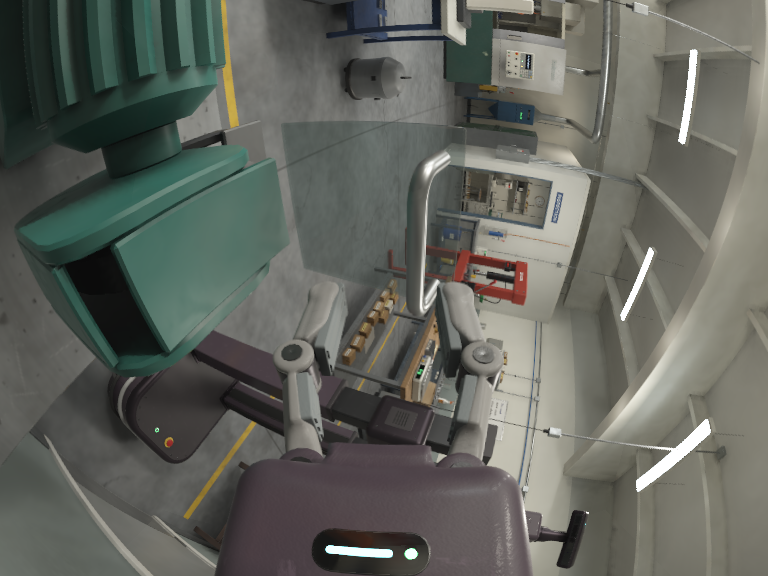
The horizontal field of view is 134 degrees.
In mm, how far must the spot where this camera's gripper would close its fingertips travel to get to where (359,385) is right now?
4041

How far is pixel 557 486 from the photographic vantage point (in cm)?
378.0

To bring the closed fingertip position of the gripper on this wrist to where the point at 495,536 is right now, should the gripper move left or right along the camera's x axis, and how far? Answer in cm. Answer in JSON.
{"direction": "right", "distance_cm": 1.6}

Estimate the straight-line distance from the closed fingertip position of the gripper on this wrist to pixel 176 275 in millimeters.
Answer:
99

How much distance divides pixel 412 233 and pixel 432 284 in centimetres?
5.2

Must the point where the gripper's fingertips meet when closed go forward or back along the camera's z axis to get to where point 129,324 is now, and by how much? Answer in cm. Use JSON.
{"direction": "forward", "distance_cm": 2.9}

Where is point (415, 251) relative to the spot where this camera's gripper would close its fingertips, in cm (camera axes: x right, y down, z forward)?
(1.0, -2.5, 1.2)

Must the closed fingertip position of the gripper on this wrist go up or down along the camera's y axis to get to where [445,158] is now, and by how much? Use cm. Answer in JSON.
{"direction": "up", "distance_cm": 6.5}

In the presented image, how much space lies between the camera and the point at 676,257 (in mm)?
3452

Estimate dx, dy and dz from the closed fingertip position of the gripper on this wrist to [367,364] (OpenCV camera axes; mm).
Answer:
(-212, 963, 3974)

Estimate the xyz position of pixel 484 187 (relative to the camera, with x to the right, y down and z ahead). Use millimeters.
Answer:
(2847, -2847, 8705)

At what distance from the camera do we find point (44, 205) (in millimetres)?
154

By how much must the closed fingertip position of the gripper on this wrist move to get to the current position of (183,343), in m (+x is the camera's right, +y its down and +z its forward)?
(-0.102, 0.018, 0.021)

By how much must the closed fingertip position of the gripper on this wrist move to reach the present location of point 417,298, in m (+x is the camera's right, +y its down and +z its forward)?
(0.013, -0.005, 0.026)

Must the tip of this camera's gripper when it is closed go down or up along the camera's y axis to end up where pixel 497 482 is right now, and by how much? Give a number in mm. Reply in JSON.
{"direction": "down", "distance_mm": 25}

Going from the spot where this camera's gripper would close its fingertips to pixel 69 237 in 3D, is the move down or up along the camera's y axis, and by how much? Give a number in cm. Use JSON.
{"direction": "up", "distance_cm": 3.0}

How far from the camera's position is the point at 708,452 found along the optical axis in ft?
5.533

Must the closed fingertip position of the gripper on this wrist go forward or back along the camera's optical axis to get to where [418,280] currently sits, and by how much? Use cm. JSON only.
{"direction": "forward", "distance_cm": 2.0}

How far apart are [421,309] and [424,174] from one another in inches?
2.49
